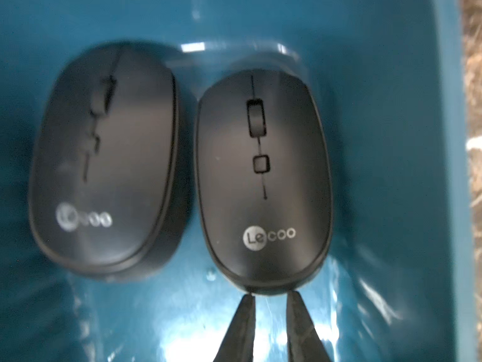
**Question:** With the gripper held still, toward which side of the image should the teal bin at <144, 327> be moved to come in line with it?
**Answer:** right

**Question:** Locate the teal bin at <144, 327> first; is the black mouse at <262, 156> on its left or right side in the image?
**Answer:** right

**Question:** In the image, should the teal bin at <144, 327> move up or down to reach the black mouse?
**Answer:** up

